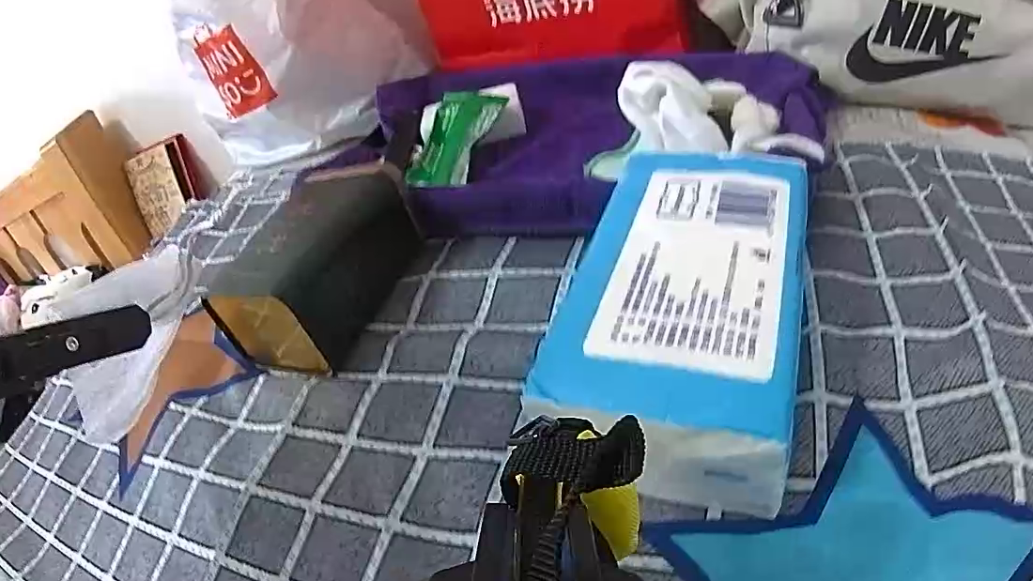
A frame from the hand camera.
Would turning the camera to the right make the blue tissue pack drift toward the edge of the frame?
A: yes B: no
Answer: B: no
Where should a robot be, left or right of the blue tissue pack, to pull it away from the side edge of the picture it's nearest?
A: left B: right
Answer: A: left
